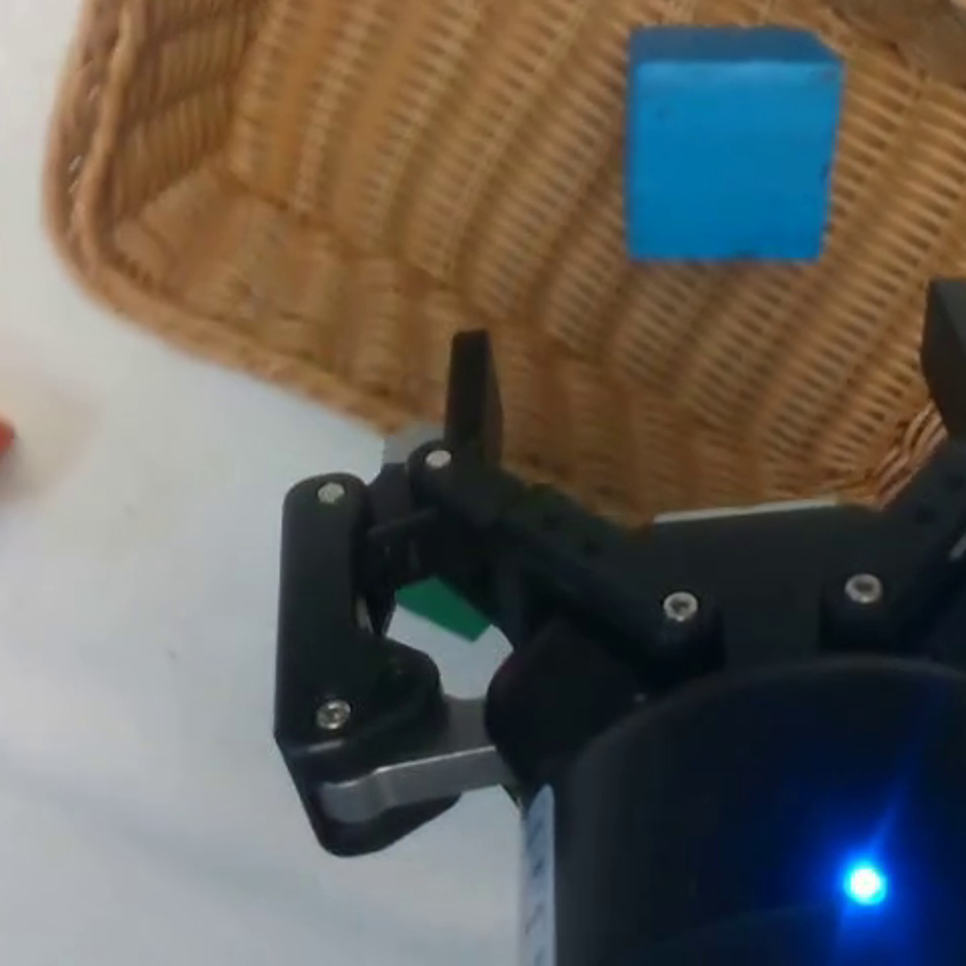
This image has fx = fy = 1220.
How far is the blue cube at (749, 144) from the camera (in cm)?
30.2
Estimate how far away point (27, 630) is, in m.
0.482
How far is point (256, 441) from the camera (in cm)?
43.1
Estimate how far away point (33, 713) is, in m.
0.508
